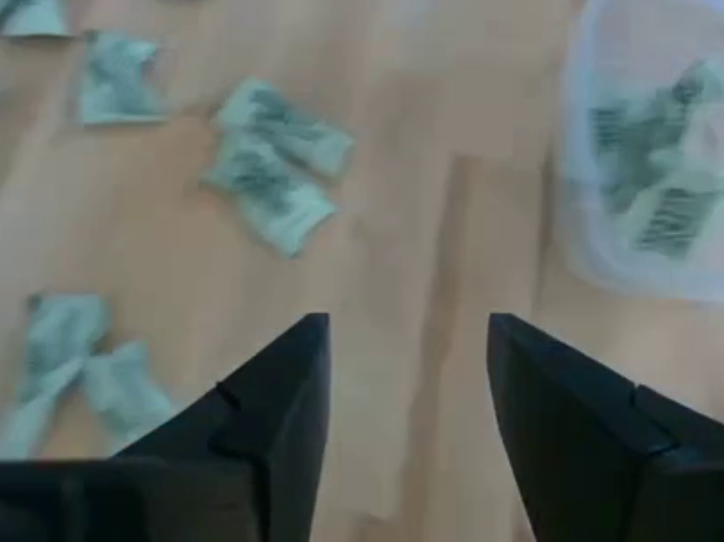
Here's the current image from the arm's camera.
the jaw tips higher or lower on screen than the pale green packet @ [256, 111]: lower
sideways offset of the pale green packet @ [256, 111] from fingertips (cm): 5.8 to the left
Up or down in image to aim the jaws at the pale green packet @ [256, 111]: up
